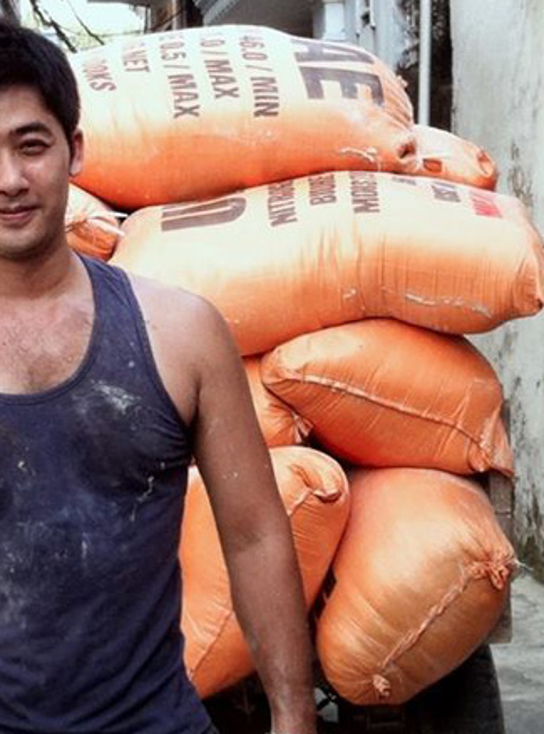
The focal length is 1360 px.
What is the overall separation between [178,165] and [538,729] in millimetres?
2414

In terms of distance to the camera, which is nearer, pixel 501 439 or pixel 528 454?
pixel 501 439

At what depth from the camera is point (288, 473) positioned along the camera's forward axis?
2921 mm

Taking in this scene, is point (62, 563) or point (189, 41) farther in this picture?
point (189, 41)

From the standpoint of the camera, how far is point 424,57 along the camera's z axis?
842 centimetres

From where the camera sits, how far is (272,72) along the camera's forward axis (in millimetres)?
3368

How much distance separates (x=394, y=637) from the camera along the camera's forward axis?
298 cm

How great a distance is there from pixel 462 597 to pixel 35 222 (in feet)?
5.11

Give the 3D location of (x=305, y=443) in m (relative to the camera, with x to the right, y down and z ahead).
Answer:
(0.08, 0.18, 3.24)

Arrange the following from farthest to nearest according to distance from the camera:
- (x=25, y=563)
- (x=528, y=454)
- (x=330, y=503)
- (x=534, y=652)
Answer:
(x=528, y=454) → (x=534, y=652) → (x=330, y=503) → (x=25, y=563)

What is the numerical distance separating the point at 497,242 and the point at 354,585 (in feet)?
2.86

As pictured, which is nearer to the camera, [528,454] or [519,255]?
[519,255]

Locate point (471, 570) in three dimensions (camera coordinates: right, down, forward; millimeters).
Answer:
(430, 437, 3004)

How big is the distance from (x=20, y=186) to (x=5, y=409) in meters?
0.30

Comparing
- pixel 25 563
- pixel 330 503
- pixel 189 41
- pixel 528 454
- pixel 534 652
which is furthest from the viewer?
pixel 528 454

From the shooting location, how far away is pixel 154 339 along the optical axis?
1.90 metres

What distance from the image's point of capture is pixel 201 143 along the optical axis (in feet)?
10.9

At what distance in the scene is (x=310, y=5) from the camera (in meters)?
10.8

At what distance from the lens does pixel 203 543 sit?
2920 mm

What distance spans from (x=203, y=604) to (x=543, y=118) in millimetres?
4309

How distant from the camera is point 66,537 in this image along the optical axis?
1828mm

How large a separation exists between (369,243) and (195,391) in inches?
51.6

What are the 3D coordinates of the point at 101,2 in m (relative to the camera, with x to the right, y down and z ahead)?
(-2.87, -6.10, 22.37)
